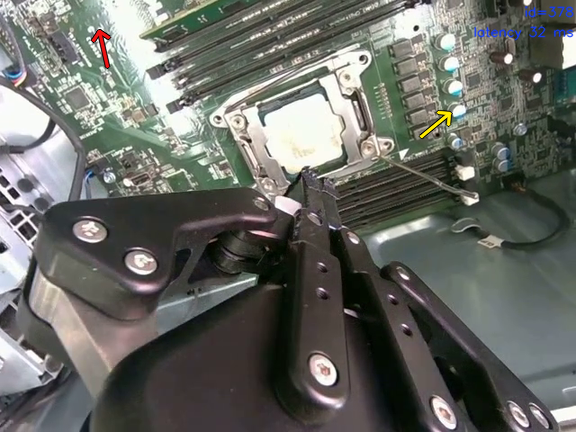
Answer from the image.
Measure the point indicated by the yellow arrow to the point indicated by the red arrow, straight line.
20.9 centimeters
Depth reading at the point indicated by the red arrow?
19.8 centimeters
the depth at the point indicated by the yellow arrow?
21.7 centimeters
